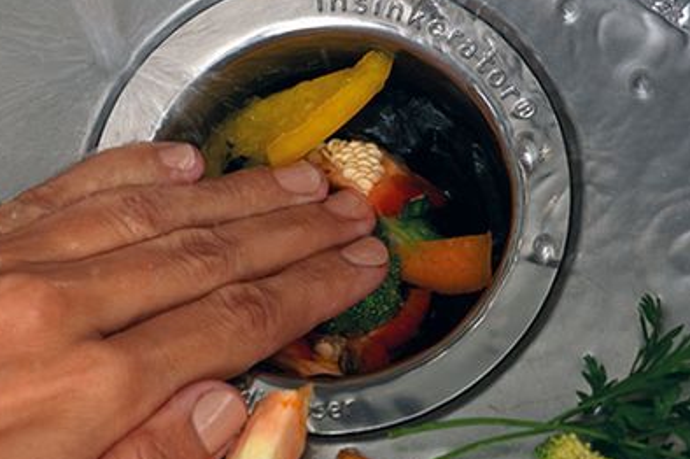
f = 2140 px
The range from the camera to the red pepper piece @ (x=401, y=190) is 0.539 m.
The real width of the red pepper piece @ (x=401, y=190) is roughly 0.017 m.
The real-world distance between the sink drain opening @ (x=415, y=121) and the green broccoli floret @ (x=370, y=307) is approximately 0.058 m.
